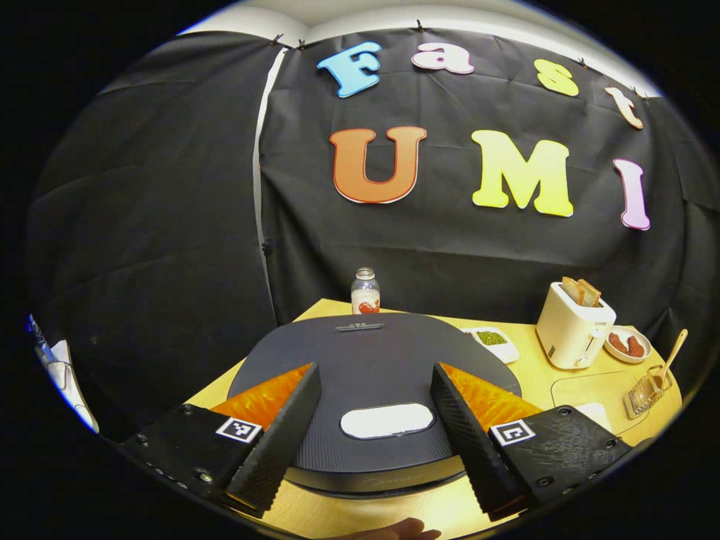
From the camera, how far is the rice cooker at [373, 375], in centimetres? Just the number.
15.8
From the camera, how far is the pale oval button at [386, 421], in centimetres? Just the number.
10.8
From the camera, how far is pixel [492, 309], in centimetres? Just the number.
66.3
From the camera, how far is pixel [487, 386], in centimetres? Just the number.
10.1
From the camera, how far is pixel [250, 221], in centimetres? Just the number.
78.5
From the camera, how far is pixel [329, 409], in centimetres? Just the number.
12.1
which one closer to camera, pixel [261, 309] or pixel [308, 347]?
pixel [308, 347]
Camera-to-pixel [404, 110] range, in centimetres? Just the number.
57.6
